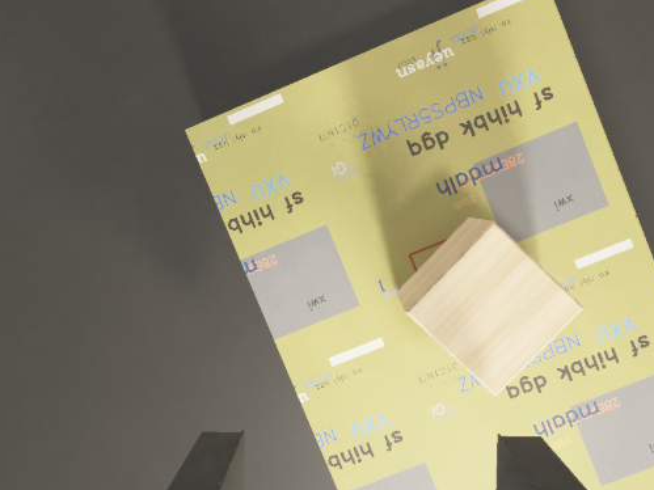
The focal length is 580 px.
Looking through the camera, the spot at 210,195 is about 27.2 centimetres away.
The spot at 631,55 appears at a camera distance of 25.8 centimetres.
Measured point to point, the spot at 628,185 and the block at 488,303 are 11.7 centimetres apart.
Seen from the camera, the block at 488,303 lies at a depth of 19.5 centimetres.
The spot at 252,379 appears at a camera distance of 27.8 centimetres.
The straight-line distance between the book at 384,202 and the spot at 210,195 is 8.6 centimetres.
